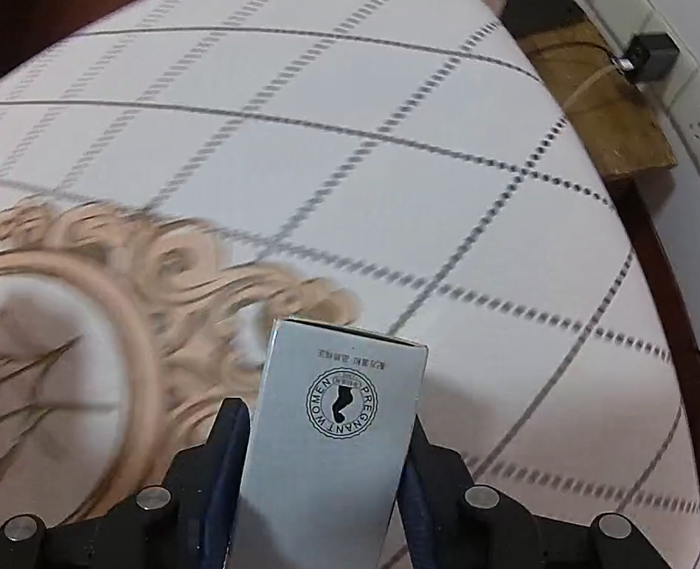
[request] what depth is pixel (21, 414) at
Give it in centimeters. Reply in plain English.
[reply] The depth of pixel (21, 414) is 16.7 centimeters.
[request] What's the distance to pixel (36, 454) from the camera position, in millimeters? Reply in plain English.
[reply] The z-distance from the camera to pixel (36, 454) is 161 millimeters.
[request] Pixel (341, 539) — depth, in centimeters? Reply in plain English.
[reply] In this image, the depth of pixel (341, 539) is roughly 9.0 centimeters.
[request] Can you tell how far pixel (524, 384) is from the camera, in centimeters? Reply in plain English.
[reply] In this image, the depth of pixel (524, 384) is roughly 15.3 centimeters.
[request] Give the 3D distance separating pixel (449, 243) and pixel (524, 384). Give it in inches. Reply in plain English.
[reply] The Euclidean distance from pixel (449, 243) to pixel (524, 384) measures 2.3 inches.
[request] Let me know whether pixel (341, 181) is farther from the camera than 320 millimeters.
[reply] No
